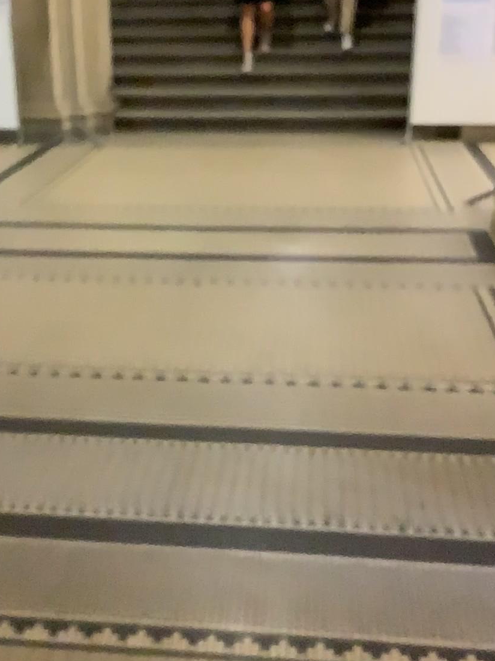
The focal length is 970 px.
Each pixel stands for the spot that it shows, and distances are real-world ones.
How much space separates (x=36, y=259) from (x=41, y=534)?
2.56 meters

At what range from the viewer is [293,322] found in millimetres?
4095

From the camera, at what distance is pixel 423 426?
321cm

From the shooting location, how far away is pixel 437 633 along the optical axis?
2213mm

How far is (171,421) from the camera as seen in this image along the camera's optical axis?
3.22 m

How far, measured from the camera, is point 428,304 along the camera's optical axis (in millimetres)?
4322

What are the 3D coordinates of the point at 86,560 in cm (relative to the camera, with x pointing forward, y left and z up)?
(245, 41, -58)

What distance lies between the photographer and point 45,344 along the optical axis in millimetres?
3837

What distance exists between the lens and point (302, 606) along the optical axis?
229 centimetres

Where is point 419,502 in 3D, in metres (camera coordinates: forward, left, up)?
(2.76, -0.48, -0.48)

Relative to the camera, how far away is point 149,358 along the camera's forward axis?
3719mm

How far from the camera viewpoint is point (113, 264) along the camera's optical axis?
15.9ft

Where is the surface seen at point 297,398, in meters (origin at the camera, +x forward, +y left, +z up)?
(3.39, -0.17, -0.24)
